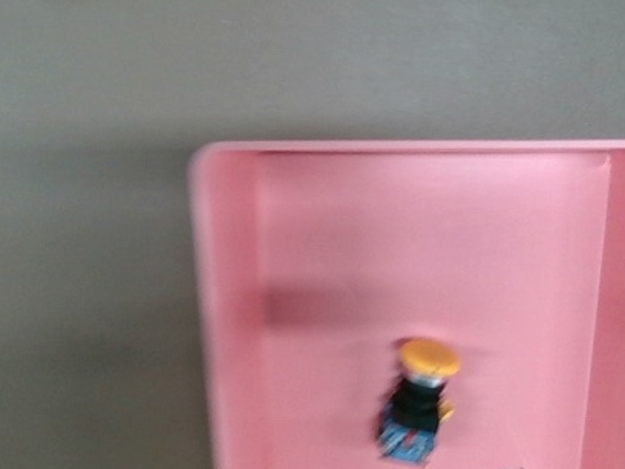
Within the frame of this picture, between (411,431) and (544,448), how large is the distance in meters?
0.10

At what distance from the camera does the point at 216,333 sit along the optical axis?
0.32 metres

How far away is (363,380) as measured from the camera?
15.80 inches

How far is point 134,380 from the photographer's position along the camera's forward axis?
41.8cm

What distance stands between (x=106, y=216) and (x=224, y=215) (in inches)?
4.37

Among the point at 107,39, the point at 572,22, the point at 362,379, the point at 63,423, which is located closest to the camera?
the point at 572,22

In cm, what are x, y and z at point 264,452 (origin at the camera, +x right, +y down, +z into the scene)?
(-3.3, 15.1, 40.6)

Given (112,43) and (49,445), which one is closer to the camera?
(112,43)

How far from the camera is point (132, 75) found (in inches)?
14.71

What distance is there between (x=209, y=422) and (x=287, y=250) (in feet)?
0.46

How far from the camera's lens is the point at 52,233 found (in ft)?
1.31

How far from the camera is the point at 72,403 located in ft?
1.40

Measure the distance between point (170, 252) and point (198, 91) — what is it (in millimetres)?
104

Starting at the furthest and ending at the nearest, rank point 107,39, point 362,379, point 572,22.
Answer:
point 362,379
point 107,39
point 572,22

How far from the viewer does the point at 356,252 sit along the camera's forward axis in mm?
382

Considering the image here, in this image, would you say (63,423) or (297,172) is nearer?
(297,172)

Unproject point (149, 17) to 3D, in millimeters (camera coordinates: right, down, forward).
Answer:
(-95, -128, 365)

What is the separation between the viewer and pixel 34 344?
41.9 centimetres

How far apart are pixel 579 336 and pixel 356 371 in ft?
0.50

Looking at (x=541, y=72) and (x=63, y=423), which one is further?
(x=63, y=423)

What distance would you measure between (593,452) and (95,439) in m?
0.35

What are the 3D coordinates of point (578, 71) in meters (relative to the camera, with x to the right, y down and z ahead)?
(0.160, -0.098, 0.348)

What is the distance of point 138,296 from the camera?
1.327 ft
